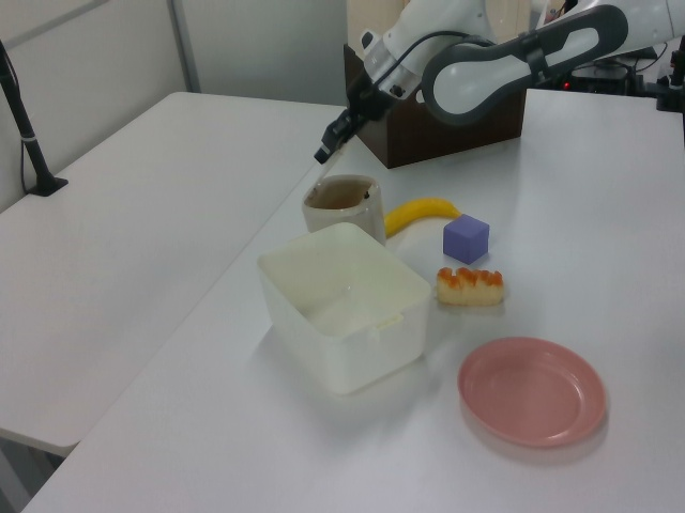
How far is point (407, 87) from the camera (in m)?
0.973
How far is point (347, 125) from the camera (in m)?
1.022
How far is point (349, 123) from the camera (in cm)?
101.8
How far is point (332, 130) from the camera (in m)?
1.014
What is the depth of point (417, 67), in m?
0.951
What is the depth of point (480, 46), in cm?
89.2
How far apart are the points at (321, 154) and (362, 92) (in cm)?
14.2
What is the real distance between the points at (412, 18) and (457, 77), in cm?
13.5
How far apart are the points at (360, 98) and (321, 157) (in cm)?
13.8
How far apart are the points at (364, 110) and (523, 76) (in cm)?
26.2
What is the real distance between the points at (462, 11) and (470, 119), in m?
0.151
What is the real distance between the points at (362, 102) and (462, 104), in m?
0.195
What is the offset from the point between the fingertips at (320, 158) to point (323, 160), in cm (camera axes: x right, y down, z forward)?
0.6, 0.5, -1.0
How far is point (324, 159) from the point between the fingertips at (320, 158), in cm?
1.4
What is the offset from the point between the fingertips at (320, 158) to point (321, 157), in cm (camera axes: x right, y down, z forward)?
0.2, 0.1, -1.6
